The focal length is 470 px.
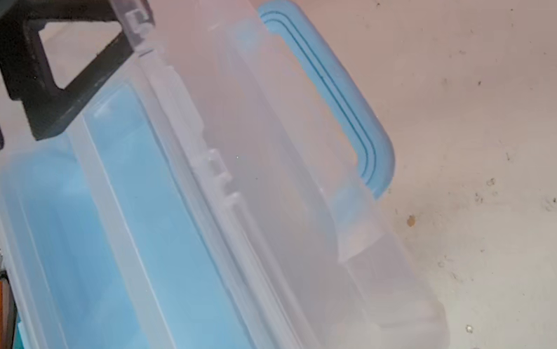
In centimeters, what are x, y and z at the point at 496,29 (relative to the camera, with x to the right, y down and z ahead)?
(18.0, -11.3, 37.9)

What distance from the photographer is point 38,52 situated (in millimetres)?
224

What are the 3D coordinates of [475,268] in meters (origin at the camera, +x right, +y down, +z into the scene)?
(0.139, 0.060, 0.344)

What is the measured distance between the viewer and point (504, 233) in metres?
0.342

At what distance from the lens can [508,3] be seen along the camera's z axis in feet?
1.248

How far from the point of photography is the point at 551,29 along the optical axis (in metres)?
0.363

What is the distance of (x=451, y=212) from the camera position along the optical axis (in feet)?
1.175

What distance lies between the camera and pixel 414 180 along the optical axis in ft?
1.226

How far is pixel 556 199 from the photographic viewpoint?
33.5cm

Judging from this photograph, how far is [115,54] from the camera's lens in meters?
0.220

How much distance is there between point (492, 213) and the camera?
34.8 cm
